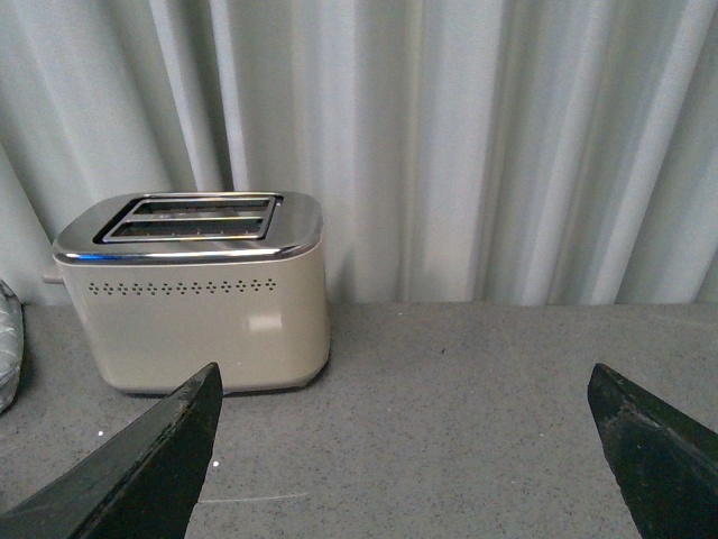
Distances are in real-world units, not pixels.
Any idea how far point (x=5, y=428) is from point (x=191, y=293)? Reply in plain English.
From point (x=5, y=428) to point (x=191, y=293) it is 25.1 cm.

Find the depth of point (x=406, y=348). Reply in plain English.
The camera is separated from point (x=406, y=348) by 55.7 cm.

Is the camera closer to point (x=191, y=293) than to point (x=440, y=347)? Reply YES or NO.
YES

Given point (x=674, y=370) and point (x=370, y=457), return the one closer to the camera. Reply in plain English.
Of point (x=674, y=370) and point (x=370, y=457), the one in front from the camera's view is point (x=370, y=457).

Depth reading at point (x=238, y=65)? Reply in plain English.
Point (x=238, y=65) has a depth from the camera of 50.4 cm.

what is distance of point (x=5, y=428) to the camera
Reply in plain English.
In camera coordinates, point (x=5, y=428) has a depth of 44.8 cm.

How far is point (x=238, y=65) away from point (x=440, y=347)? Reply in plain English.
The 3D distance between point (x=238, y=65) and point (x=440, y=347) comes to 41.0 cm.

